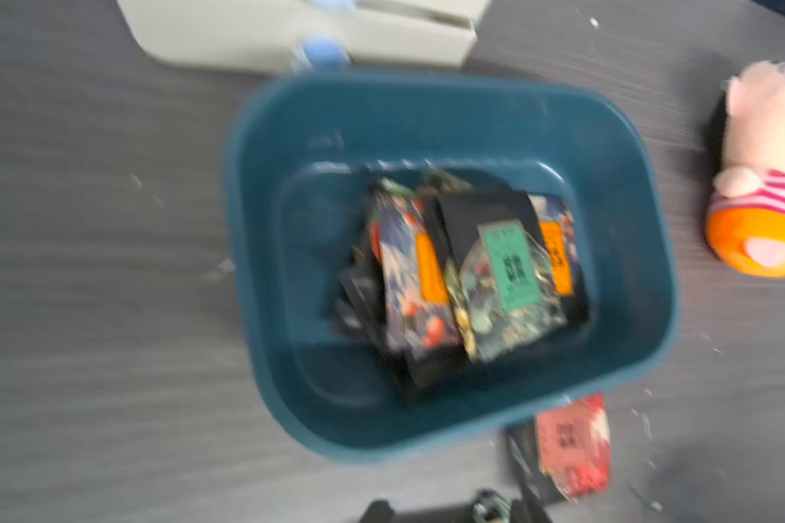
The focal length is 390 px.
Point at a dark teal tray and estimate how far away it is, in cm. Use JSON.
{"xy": [331, 128], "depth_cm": 20.5}
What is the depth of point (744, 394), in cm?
35.6
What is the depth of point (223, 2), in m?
0.177
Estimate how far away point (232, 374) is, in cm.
19.9
